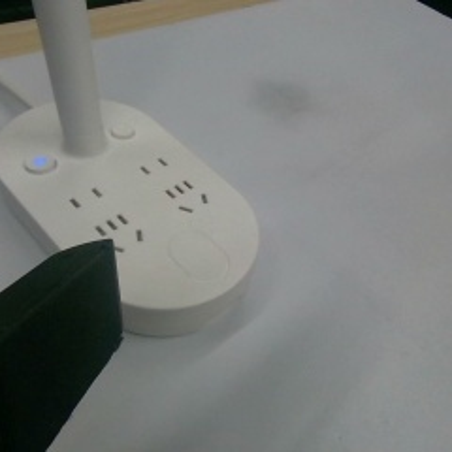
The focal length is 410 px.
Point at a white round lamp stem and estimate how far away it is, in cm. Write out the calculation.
Location: (63, 23)
Endpoints: (51, 80), (96, 71)
Size in the image = √((96 − 51)² + (80 − 71)²) = 46 px
Actual size ≈ 2.2 cm
Depth = focal length × actual size / size in the image = 410 × 2.2 / 46 = 19.6 cm
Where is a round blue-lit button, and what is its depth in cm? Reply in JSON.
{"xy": [42, 162], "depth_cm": 22.7}
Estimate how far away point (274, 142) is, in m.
0.332
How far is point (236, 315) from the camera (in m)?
0.225
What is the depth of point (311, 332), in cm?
22.8
